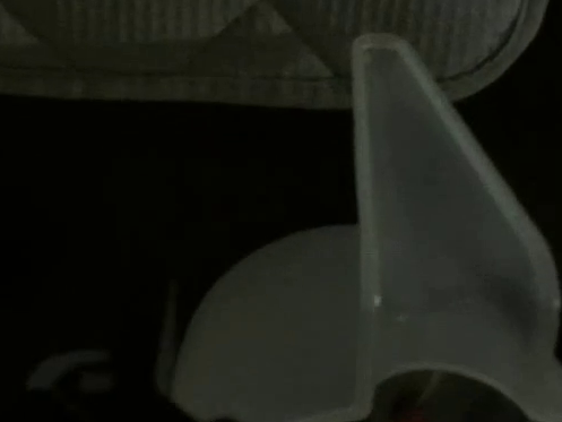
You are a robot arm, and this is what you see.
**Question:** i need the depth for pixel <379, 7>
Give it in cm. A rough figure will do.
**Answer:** 22 centimetres

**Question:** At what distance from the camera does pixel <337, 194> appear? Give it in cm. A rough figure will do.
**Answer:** 26 centimetres

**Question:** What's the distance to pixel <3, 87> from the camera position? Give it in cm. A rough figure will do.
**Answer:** 23 centimetres

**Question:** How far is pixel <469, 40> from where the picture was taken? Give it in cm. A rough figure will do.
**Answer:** 23 centimetres

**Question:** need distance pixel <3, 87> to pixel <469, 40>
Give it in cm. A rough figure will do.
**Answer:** 13 centimetres

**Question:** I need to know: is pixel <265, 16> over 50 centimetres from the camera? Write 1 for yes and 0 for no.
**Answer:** 0

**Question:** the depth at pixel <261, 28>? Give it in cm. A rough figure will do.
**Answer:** 23 centimetres

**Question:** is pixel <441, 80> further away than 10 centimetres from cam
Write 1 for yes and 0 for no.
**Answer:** 1

